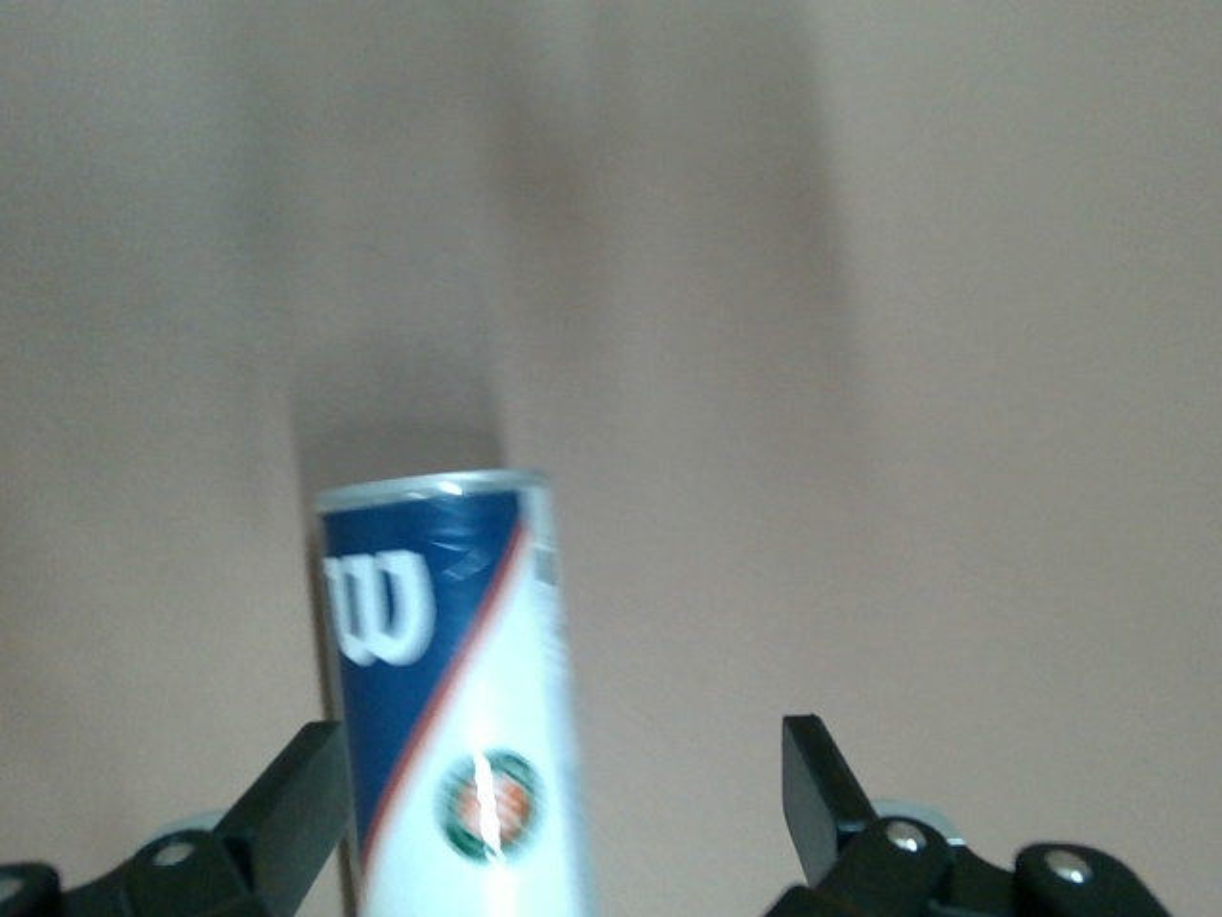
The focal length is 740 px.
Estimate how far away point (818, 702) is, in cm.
29.0
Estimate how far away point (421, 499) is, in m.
0.209
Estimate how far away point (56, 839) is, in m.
0.236
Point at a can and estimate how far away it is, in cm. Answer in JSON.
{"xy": [440, 564], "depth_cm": 20.9}
